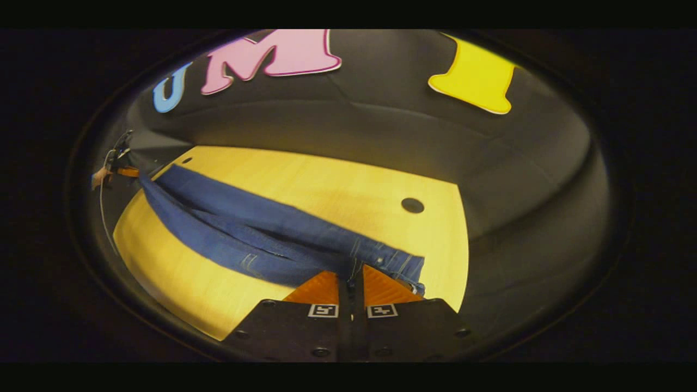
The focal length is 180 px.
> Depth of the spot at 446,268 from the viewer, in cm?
22.2
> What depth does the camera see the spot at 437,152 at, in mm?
309
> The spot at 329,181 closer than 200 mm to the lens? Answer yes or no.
No.
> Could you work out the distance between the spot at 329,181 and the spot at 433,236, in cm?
22.6
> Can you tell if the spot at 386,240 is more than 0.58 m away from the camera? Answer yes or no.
No.
